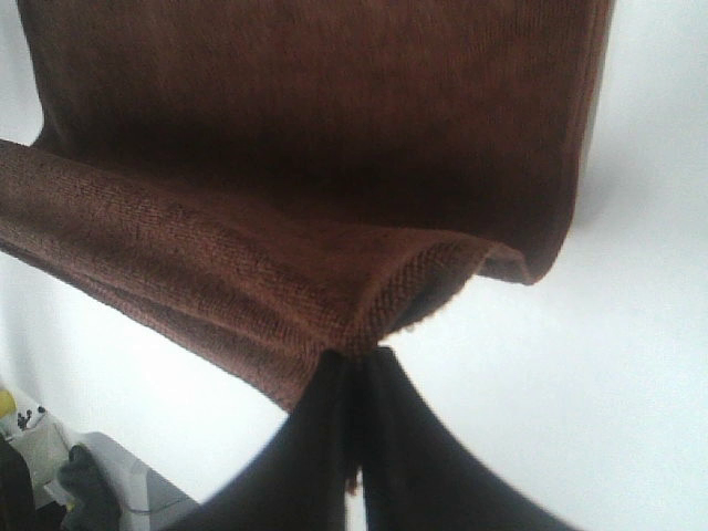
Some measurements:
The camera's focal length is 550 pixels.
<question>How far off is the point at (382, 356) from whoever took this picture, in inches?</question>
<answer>4.4 inches</answer>
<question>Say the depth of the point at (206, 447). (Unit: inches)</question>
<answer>13.5 inches</answer>
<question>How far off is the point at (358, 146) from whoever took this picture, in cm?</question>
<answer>21.6 centimetres</answer>
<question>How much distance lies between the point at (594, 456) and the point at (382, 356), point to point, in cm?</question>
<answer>13.1 centimetres</answer>
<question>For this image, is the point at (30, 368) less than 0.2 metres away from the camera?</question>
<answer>no</answer>
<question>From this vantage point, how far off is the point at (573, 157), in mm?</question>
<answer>172 millimetres</answer>
